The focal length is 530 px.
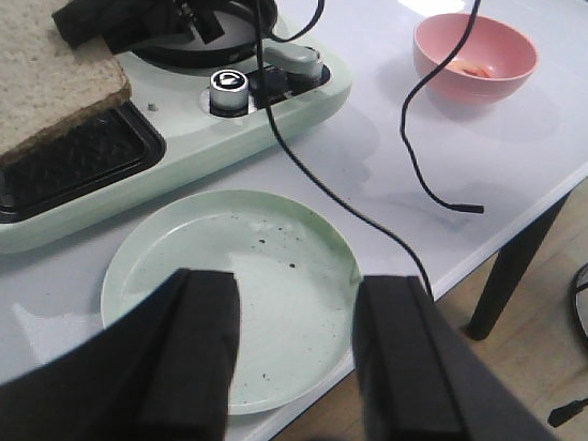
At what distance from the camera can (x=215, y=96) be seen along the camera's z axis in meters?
0.438

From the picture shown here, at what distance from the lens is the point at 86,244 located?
0.420 metres

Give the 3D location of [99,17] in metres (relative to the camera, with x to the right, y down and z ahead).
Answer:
(-0.120, -0.125, 0.323)

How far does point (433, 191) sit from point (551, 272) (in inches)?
42.58

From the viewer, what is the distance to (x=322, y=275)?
414mm

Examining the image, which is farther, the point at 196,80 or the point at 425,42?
the point at 425,42

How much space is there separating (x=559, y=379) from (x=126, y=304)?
1.130 meters

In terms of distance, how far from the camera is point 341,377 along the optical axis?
0.361 m

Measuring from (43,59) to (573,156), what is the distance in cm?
49.3

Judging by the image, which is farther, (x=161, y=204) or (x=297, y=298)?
(x=161, y=204)

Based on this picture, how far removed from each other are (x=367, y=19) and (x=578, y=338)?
0.994m

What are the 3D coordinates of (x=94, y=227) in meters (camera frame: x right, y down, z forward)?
(-0.161, 0.005, 0.432)

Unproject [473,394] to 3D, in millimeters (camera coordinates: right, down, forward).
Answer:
(26, 25, 79)

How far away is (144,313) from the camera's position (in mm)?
95

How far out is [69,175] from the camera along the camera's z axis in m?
0.388

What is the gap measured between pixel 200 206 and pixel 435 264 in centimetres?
19.8

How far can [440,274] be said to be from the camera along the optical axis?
1.406 ft

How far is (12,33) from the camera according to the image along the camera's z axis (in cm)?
33.9

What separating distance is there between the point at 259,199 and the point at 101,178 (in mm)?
126

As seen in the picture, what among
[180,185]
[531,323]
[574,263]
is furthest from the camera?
[574,263]

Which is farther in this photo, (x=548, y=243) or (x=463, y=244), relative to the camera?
(x=548, y=243)

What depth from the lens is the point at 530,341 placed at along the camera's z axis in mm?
1267

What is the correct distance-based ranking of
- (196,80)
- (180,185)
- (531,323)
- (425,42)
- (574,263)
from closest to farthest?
1. (180,185)
2. (196,80)
3. (425,42)
4. (531,323)
5. (574,263)
